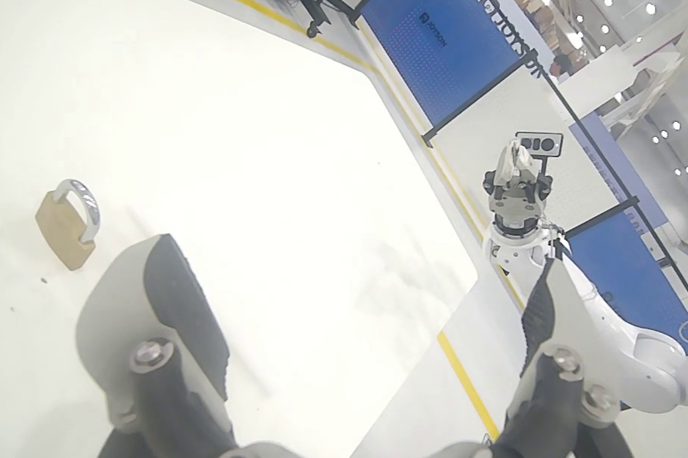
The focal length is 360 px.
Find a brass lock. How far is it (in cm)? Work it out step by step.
Position in the image: (70, 235)
Endpoints: (50, 192), (92, 250)
Apparent size = √((92 − 50)² + (250 − 192)²) = 72 px
Physical size ≈ 4.2 cm
Depth = focal length × physical size ÷ apparent size = 360 × 4.2 ÷ 72 = 21.0 cm
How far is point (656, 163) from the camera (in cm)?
611.8
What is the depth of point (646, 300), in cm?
280.7
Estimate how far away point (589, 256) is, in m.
2.961
